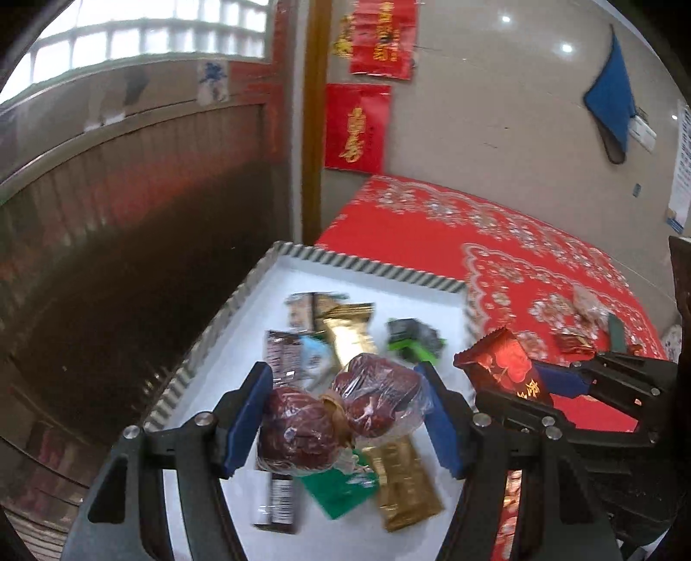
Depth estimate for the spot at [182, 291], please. 0.402 m
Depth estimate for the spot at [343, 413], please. 0.094 m
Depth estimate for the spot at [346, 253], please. 0.357 m
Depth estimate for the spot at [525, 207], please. 0.593 m
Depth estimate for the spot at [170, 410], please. 0.154 m
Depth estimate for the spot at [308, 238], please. 0.826 m
